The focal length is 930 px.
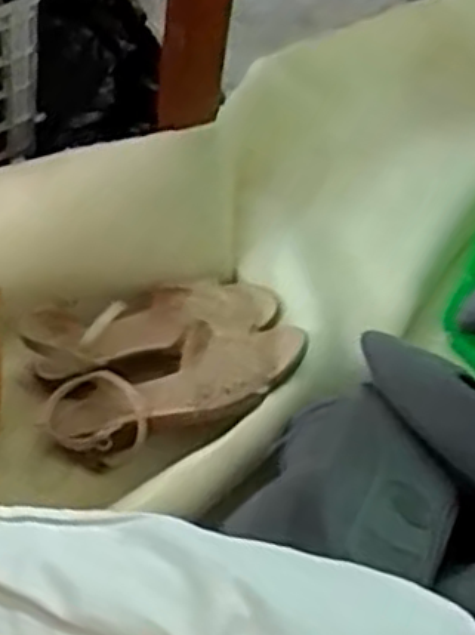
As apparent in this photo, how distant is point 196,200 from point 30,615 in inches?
22.69

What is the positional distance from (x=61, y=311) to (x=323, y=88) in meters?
0.47

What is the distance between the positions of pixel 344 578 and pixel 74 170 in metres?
0.57

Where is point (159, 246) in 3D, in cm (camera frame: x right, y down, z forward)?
(-7.7, -7.0, 90.6)

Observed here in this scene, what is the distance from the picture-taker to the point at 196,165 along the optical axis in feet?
2.83

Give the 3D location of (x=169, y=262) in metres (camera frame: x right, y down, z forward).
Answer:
(-0.068, -0.055, 0.912)

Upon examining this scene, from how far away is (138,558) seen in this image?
381 mm

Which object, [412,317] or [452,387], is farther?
[412,317]

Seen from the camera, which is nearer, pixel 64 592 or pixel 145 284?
pixel 64 592

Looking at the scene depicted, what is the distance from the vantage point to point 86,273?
0.92 m

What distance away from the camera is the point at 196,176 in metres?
0.87

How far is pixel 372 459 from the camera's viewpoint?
2.263 feet

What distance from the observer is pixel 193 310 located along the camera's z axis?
0.90 metres

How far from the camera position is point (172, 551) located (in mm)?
388

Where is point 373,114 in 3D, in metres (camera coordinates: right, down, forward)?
(0.171, -0.258, 1.183)

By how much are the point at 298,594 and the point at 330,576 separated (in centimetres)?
2.9

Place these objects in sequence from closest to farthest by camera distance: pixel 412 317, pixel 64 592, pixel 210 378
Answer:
pixel 64 592, pixel 210 378, pixel 412 317

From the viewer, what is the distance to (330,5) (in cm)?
132.0

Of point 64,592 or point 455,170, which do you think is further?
point 455,170

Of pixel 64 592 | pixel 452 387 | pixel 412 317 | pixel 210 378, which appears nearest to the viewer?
pixel 64 592

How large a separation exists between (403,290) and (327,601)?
0.70 meters

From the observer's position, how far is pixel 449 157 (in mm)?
1145

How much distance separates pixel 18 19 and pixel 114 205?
0.22 m
